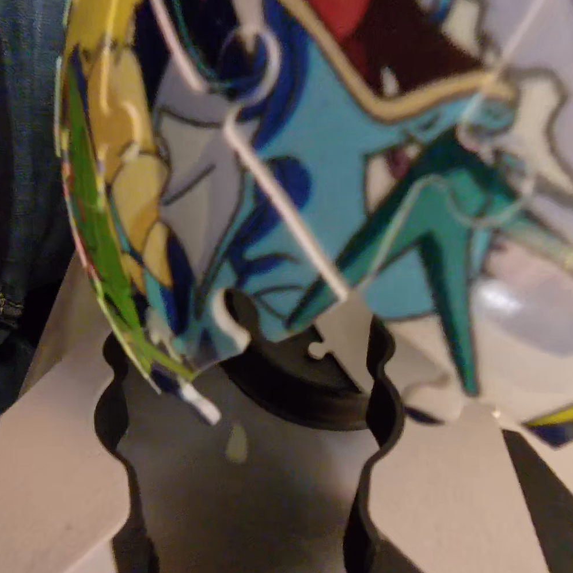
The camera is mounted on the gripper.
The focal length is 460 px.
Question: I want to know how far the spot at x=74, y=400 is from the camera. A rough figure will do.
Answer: I'd say 4 in.

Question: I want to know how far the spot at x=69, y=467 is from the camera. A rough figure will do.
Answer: I'd say 3 in.

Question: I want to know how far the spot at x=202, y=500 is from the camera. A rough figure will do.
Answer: I'd say 5 in.

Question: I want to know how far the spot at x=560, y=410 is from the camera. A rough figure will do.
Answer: I'd say 2 in.

